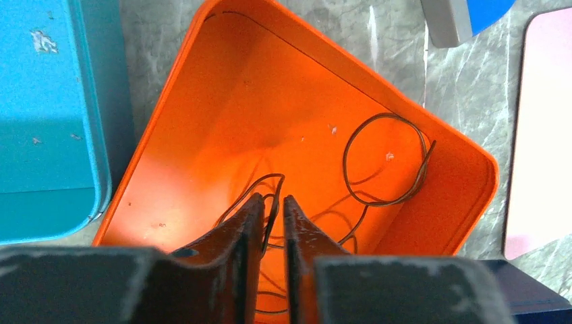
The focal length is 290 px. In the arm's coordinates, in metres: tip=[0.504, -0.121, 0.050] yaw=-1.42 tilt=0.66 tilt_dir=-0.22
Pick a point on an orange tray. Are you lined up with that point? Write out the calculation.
Orange tray: at (268, 98)
Spot straight below the gripper: (258, 174)
Gap right in the picture ≈ 0.006 m
Gap up in the picture ≈ 0.048 m
Picture right, in the arm's axes = (cos(yaw), sin(yaw)) = (cos(-1.42), sin(-1.42)) = (0.150, -0.989)
Picture up, in the arm's axes = (-sin(yaw), cos(yaw)) = (0.989, 0.150)
Move = gap right · picture right + gap up · picture up = 0.006 · (0.150, -0.989) + 0.048 · (0.989, 0.150) = (0.048, 0.001) m
Target = tip + move = (0.504, -0.121) + (0.048, 0.001) = (0.552, -0.120) m
Distance to move = √(0.048² + 0.001²) = 0.048 m
Lined up (within 0.02 m)? 0.048 ≥ 0.02, so no
